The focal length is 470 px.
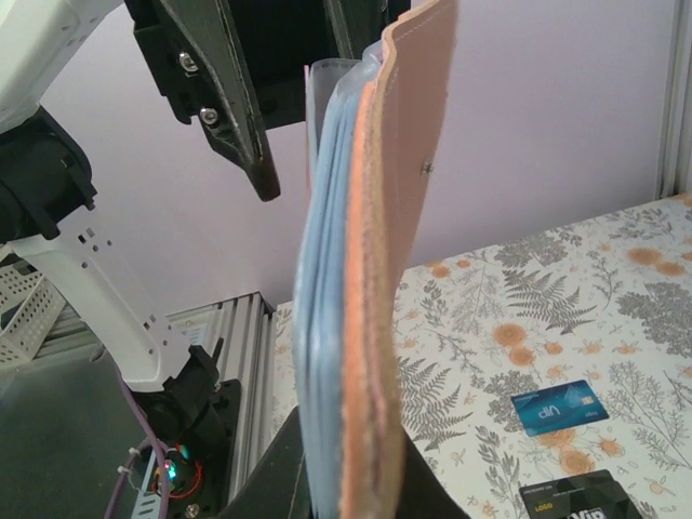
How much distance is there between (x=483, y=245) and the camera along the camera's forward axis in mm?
818

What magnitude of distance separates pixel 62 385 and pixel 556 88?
919mm

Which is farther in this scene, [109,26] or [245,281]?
[245,281]

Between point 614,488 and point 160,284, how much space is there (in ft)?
2.351

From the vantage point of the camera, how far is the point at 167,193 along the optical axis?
72.6 cm

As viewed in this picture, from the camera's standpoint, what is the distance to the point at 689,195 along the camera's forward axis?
0.743 m

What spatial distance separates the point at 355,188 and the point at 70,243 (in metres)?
0.399

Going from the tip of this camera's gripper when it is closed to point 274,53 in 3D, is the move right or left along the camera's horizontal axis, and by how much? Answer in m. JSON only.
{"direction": "left", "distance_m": 0.027}

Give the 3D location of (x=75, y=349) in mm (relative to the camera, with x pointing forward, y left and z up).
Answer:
(844, 502, -167)

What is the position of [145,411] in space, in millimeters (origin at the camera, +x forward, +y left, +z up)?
(495, 217, -164)

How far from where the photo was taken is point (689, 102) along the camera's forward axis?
27.38 inches

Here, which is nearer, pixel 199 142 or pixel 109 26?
pixel 109 26

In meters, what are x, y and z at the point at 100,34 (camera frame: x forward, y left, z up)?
(0.599, 0.322, 0.295)

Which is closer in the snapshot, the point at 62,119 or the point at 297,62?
the point at 297,62

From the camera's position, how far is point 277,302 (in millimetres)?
860

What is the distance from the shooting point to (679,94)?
693 millimetres

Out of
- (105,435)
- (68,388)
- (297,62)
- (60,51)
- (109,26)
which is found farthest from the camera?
(68,388)

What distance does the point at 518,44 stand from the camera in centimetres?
65.3

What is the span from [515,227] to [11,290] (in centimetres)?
111.2

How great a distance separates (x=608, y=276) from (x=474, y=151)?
266 millimetres

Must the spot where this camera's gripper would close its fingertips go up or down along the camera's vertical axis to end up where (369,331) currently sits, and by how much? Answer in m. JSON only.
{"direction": "up", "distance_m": 0.026}

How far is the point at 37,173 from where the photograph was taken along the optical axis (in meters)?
0.362

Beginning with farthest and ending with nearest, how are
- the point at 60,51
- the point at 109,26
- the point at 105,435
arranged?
the point at 105,435 → the point at 109,26 → the point at 60,51

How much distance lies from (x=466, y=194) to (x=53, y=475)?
0.730 meters

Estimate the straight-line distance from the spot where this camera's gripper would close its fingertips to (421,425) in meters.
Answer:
0.471

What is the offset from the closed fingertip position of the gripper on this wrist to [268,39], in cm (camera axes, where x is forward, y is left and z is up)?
(7.5, 2.9, 11.5)

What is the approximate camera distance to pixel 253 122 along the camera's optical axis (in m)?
0.126
